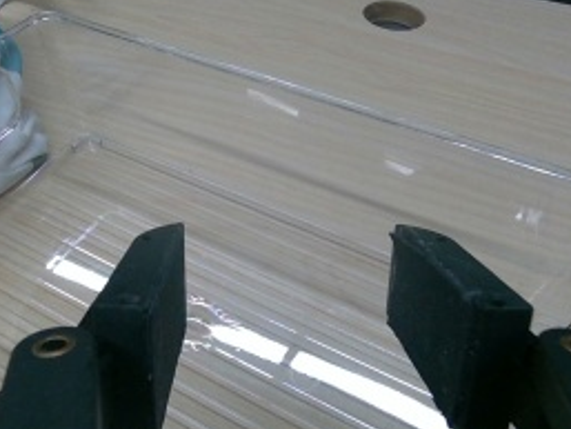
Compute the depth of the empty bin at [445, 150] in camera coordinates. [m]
0.296
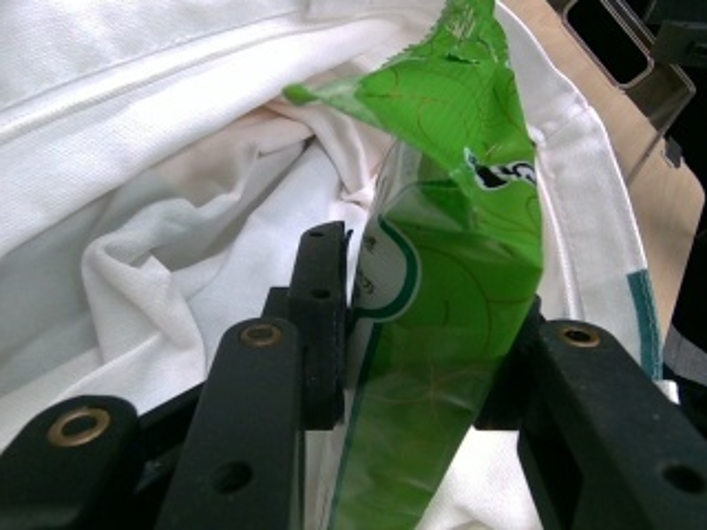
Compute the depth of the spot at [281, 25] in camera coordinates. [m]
0.170
